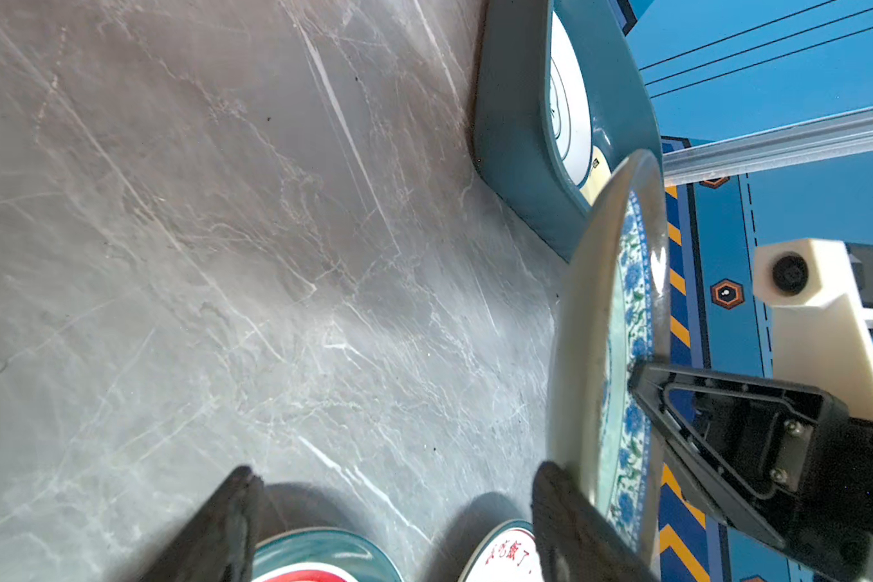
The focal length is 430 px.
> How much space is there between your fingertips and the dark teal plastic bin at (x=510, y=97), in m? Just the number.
0.277
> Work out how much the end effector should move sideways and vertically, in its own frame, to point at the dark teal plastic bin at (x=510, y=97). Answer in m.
0.086 right, then 0.036 up
